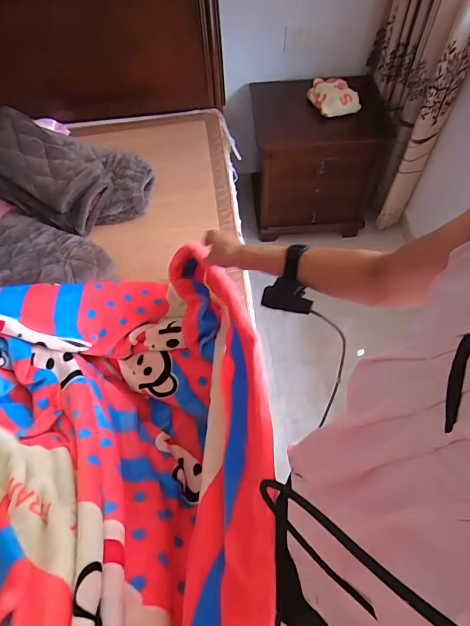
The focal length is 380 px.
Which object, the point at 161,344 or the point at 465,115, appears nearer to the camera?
the point at 161,344

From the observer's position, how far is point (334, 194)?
147.4cm

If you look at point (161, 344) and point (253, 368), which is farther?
point (161, 344)

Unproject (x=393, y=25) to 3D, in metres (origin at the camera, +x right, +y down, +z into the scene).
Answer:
(0.525, -0.951, 1.254)

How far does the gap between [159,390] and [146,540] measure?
0.30m

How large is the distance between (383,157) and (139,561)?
57.96 inches

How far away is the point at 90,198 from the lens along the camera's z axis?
3.628 ft

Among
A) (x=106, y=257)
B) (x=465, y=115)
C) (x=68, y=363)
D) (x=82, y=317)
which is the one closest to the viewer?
(x=68, y=363)

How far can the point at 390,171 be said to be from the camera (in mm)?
1542

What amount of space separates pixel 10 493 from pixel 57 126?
1.29m

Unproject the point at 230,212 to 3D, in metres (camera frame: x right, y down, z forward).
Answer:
(-0.015, -0.302, 1.134)

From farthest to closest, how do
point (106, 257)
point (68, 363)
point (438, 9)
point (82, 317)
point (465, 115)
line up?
1. point (465, 115)
2. point (438, 9)
3. point (106, 257)
4. point (82, 317)
5. point (68, 363)

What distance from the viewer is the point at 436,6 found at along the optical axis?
45.54 inches

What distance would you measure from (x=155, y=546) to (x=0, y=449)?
0.26 meters

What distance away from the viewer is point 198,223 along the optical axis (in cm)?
112.4

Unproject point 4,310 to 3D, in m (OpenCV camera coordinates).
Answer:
(-0.421, -0.005, 0.695)

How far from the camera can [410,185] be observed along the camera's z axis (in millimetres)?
1506

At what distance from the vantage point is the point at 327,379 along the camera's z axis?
4.105 feet

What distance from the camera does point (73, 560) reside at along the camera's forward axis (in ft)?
1.40

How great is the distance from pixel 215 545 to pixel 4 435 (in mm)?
335

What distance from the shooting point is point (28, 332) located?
0.70 metres

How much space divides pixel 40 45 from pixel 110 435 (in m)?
1.36

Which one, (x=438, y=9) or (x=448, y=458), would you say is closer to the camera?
(x=448, y=458)
